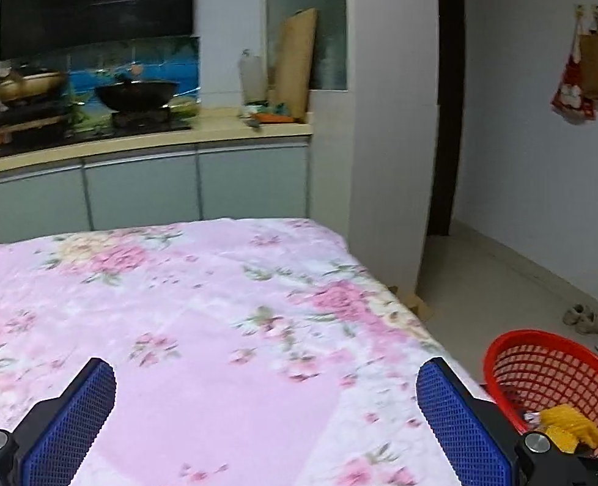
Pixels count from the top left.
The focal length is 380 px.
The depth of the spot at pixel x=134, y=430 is 0.23 metres.
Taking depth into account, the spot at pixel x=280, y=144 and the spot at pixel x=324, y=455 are 1.10 metres apart.
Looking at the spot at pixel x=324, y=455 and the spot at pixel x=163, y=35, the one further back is the spot at pixel x=163, y=35.
